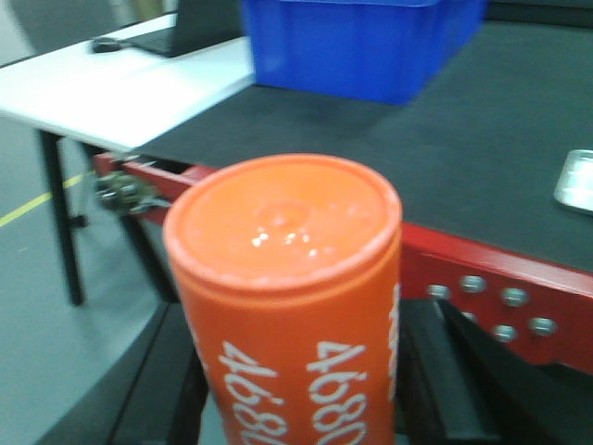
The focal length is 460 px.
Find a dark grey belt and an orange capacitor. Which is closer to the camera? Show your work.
Dark grey belt: at (408, 139), depth: about 69.7 cm
Orange capacitor: at (292, 297), depth: about 7.5 cm
Depths: 7.5 < 69.7
Closer: orange capacitor
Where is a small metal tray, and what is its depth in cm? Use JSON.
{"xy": [576, 181], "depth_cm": 56.5}
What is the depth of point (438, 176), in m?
0.612
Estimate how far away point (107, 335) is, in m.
1.676
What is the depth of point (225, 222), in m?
0.091
